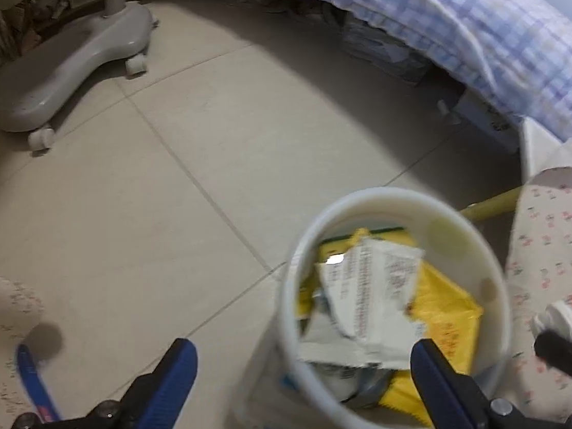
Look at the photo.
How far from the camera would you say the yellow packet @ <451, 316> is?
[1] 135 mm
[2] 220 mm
[2] 220 mm

